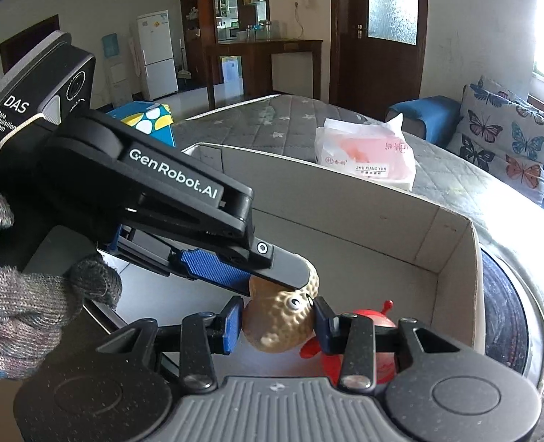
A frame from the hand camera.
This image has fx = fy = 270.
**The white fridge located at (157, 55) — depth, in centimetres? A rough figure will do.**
Somewhere near 311 centimetres.

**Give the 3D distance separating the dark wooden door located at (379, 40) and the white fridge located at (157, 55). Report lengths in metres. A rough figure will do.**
I'd say 2.98 metres.

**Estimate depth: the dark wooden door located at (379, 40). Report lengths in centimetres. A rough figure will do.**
It's roughly 178 centimetres from the lens.

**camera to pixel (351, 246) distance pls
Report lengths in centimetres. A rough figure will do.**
24 centimetres, roughly.

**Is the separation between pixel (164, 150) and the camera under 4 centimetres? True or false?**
False

